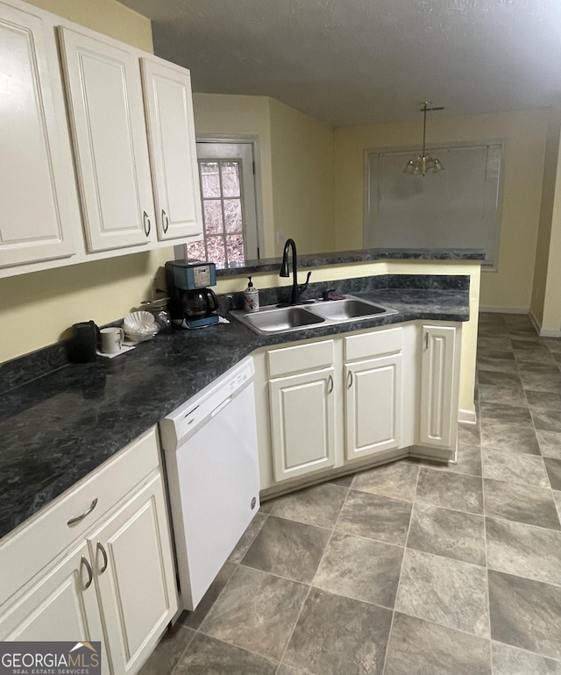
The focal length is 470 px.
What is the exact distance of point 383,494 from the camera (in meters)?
2.47

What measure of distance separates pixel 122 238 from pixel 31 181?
1.37 ft

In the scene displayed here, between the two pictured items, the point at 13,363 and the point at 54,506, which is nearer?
the point at 54,506

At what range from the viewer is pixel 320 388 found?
7.75 feet

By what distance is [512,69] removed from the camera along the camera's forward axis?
356cm

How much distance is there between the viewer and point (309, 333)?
2234mm

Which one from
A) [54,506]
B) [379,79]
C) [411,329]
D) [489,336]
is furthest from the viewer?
[489,336]

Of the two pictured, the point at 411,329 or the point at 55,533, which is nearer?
the point at 55,533

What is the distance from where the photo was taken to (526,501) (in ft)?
7.73

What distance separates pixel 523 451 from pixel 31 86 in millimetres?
2984

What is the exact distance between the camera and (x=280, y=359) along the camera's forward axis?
2.22m

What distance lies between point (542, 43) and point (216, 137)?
247 cm

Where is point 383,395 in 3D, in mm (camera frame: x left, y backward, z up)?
(-557, -2539, -315)

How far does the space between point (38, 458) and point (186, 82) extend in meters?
1.68

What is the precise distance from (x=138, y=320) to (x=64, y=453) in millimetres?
1089

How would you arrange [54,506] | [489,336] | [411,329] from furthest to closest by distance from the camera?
[489,336]
[411,329]
[54,506]

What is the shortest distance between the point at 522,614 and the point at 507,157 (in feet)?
17.1

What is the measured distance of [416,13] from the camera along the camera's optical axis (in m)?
2.39

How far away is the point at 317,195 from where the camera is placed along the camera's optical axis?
5.69 metres

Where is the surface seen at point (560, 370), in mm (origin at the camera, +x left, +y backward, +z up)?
(-2386, -4004, -280)

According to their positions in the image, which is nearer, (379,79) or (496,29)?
(496,29)

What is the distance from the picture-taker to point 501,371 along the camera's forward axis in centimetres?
404

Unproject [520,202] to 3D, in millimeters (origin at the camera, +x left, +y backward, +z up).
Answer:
(-2856, -5598, 1613)
